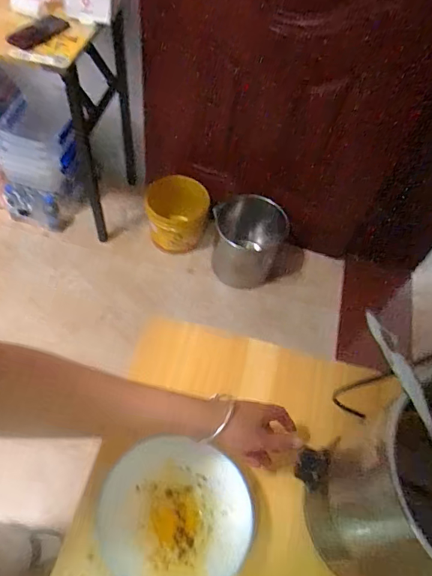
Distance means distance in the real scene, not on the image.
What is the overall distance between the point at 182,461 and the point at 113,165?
1.26 meters

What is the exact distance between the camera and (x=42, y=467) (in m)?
1.24

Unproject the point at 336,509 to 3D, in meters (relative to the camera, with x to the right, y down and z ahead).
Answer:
(0.129, 0.240, 0.457)

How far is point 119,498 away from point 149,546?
0.06 meters

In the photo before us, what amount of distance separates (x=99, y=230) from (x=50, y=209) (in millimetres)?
194

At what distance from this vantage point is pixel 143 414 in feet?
1.32

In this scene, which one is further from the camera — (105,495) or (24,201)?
(24,201)

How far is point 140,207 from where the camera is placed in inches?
62.72

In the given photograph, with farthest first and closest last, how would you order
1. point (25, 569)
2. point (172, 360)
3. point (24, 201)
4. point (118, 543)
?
point (24, 201)
point (25, 569)
point (172, 360)
point (118, 543)

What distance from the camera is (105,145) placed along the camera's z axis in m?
1.50

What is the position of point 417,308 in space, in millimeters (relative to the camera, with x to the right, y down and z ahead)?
(851, 93, 1874)

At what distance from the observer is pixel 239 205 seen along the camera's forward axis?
1514mm

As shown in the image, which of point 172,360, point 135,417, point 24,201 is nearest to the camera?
point 135,417

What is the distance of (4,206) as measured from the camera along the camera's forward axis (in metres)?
1.61

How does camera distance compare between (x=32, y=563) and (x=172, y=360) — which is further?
(x=32, y=563)

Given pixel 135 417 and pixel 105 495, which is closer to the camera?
pixel 135 417

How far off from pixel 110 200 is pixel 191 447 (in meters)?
1.25

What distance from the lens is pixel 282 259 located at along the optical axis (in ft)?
4.89

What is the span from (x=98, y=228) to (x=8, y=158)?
1.279 ft

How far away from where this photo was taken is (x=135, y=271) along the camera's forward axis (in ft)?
5.26

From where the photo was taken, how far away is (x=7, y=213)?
1621mm

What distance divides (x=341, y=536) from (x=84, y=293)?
128.2 centimetres

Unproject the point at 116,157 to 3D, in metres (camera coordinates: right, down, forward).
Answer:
(-0.361, -0.465, 1.529)
